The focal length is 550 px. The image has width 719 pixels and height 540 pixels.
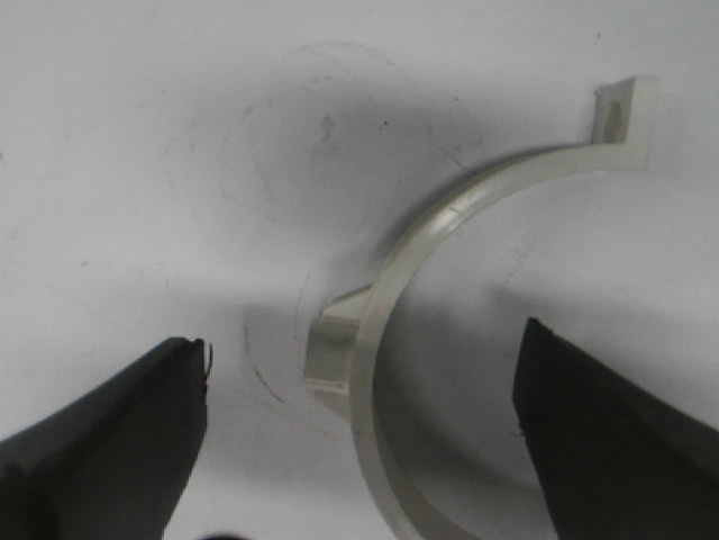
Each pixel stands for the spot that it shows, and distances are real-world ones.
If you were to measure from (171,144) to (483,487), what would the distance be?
0.128m

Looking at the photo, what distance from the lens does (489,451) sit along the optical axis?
0.507 ft

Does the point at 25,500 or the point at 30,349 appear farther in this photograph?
the point at 30,349

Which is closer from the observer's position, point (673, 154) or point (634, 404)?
point (634, 404)

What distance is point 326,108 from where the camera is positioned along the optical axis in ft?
0.480

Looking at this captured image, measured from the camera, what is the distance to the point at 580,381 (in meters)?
0.097

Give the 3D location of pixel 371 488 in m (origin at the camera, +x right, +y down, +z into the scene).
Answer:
(0.003, 0.061, 0.139)

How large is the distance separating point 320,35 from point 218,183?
0.048m

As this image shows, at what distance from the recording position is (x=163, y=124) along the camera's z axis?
148mm

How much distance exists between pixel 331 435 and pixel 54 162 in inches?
4.20

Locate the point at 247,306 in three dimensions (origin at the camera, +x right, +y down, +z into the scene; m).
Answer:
(-0.031, 0.017, 0.153)

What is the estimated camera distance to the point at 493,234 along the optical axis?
14.8 cm

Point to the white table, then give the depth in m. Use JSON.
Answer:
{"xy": [136, 169], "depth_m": 0.150}

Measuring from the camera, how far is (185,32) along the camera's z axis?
0.146 metres

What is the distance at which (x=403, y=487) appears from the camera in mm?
148

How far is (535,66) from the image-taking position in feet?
0.471

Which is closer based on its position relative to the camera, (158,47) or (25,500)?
(25,500)

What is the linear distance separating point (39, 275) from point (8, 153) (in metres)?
0.034
